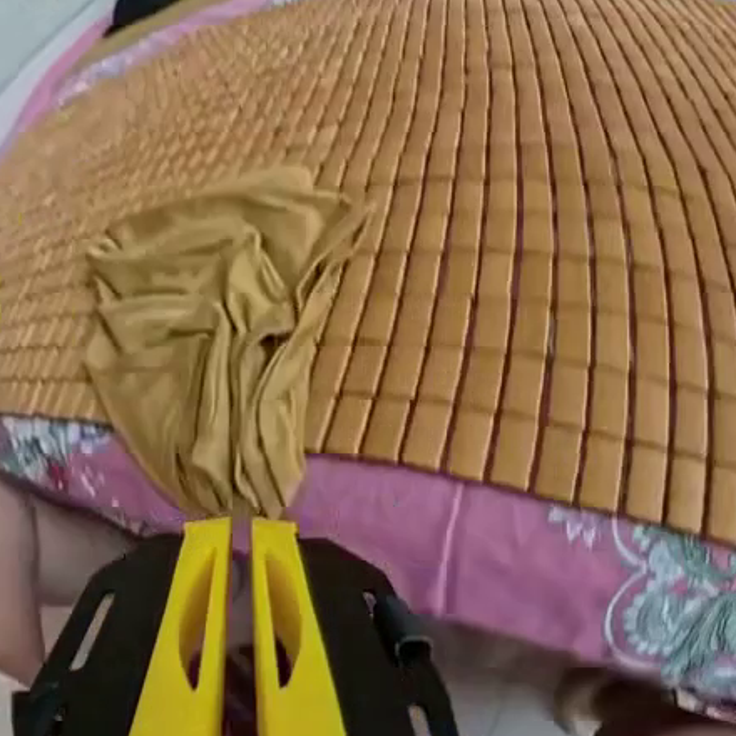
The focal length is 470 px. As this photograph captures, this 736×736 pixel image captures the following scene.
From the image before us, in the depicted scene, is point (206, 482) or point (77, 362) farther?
point (77, 362)

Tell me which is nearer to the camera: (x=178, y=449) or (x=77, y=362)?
(x=178, y=449)

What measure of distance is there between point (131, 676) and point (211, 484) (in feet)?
0.786

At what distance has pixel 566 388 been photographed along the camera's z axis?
0.254 metres

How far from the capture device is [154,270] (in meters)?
0.382

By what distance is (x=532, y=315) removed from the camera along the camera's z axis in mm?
282

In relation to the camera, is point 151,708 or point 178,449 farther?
point 178,449

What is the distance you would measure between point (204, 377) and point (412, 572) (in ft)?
0.617

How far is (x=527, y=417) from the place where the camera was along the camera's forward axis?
0.820ft

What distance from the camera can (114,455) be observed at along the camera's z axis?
1.060 ft

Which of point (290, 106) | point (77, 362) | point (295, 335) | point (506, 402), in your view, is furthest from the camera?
point (290, 106)

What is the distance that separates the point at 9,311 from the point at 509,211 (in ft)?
1.823

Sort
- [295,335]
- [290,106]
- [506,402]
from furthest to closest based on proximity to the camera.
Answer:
[290,106]
[295,335]
[506,402]

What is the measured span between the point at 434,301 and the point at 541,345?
71 mm

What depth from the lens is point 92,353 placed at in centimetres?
37.1

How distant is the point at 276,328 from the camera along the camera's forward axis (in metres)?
0.320

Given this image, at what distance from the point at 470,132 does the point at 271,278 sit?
0.214 m

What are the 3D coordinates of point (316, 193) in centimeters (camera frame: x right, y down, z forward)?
(-3.6, -14.6, 38.9)

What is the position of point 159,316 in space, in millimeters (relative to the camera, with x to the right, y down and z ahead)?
(-165, -48, 362)

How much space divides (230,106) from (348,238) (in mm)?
333

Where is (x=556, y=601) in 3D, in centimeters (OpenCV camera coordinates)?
(10.3, 10.9, 21.5)

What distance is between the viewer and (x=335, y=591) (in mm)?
85

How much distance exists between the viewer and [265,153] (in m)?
0.460
